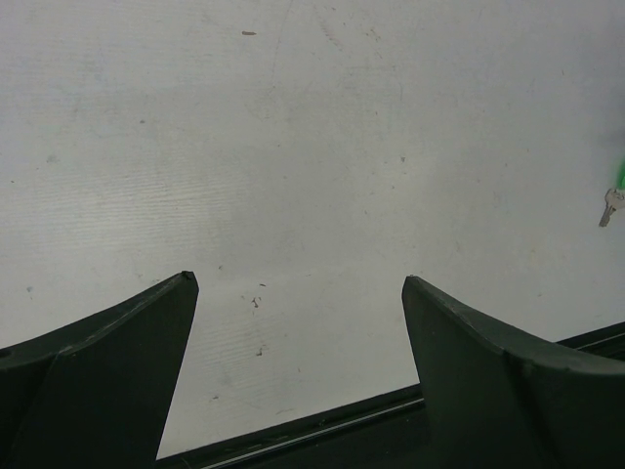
What's the distance from my viewpoint to point [486, 359]? [cm] Round it. Digits only.
8
Which one is closer up, point [363, 69] or point [441, 360]?
point [441, 360]
Looking at this photo, what's the depth of point [92, 70]? [cm] Round it. Digits only.
29
How far back from the lens is point [244, 327]? [cm] Round it. Digits only.
32
Work out how far point [400, 109] is from the camera's viewpoint. [cm] Round it. Digits only.
38
Estimate the true distance between point [244, 327] and point [486, 359]. [cm] Round it. Digits only.
27
What depth would a depth sensor at the camera report for point [126, 295]? [cm] Round it. Digits only.
29
